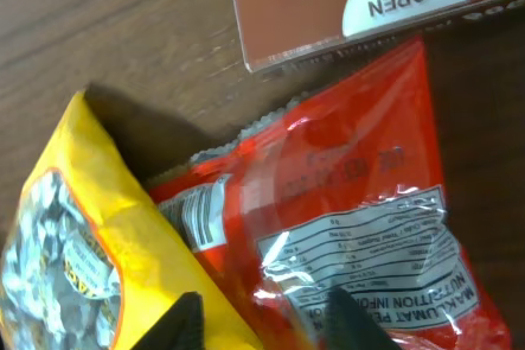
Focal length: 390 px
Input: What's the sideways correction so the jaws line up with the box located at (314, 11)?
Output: 13 millimeters right.
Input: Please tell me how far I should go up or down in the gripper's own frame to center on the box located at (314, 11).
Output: 70 millimeters up.
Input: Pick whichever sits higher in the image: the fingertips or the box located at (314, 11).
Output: The box located at (314, 11).
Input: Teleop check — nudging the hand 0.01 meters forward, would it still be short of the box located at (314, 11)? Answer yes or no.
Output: Yes.
